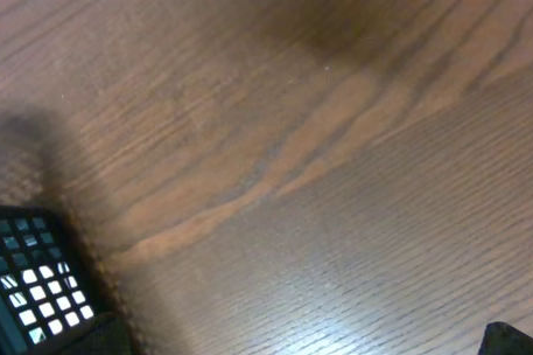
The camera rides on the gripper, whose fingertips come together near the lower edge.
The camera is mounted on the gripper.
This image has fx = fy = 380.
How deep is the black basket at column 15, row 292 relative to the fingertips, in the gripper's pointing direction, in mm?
The fingertips would draw level with the black basket at column 15, row 292 after a forward move of 109 mm.

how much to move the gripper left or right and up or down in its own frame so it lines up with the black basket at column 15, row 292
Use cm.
In the gripper frame, pointing the fingers straight at the black basket at column 15, row 292 calls for a shift of 17.0 cm to the left and 6.7 cm down.

